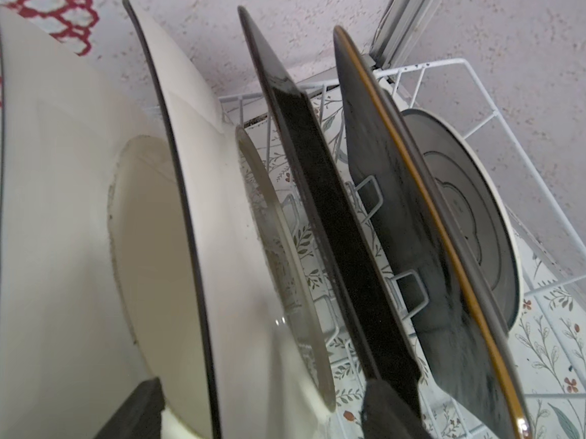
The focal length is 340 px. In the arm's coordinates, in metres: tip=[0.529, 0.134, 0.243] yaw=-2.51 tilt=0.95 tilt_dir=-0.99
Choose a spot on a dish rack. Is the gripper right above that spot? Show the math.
Dish rack: at (575, 325)
Going straight down, the gripper lands at: (259, 401)
Error right in the image: about 0.351 m
Error up in the image: about 0.061 m
Image right, in the arm's axes = (cos(yaw), sin(yaw)) = (cos(-2.51), sin(-2.51)) = (-0.807, -0.590)
Image up, in the arm's axes = (-sin(yaw), cos(yaw)) = (0.590, -0.807)
Move = error right * image right + error up * image up = 0.351 * (-0.807, -0.590) + 0.061 * (0.590, -0.807) = (-0.247, -0.256) m
Target = tip + move = (0.529, 0.134) + (-0.247, -0.256) = (0.282, -0.122) m
Length of the move = sqrt((-0.247)^2 + (-0.256)^2) = 0.356 m
Lined up (within 0.02 m)? 0.356 >= 0.02, so no
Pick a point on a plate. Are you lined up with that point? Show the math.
Plate: at (453, 162)
Going straight down, the gripper lands at: (259, 401)
Error right in the image: about 0.138 m
Error up in the image: about 0.134 m
Image right, in the arm's axes = (cos(yaw), sin(yaw)) = (cos(-2.51), sin(-2.51)) = (-0.807, -0.590)
Image up, in the arm's axes = (-sin(yaw), cos(yaw)) = (0.590, -0.807)
Move = error right * image right + error up * image up = 0.138 * (-0.807, -0.590) + 0.134 * (0.590, -0.807) = (-0.032, -0.190) m
Target = tip + move = (0.529, 0.134) + (-0.032, -0.190) = (0.497, -0.056) m
Length of the move = sqrt((-0.032)^2 + (-0.190)^2) = 0.193 m
Lined up (within 0.02 m)? 0.193 >= 0.02, so no
